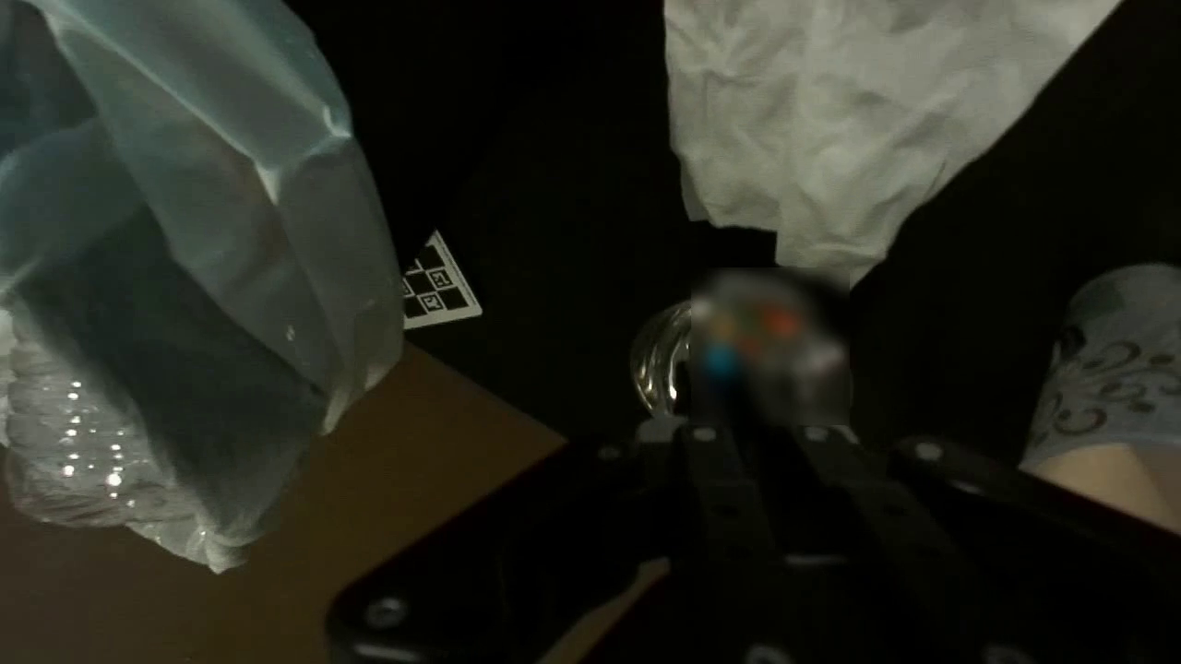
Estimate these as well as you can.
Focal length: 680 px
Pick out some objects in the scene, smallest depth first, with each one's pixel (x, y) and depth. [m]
- clear plastic bag: [198, 267]; 0.159 m
- white cloth: [821, 125]; 0.299 m

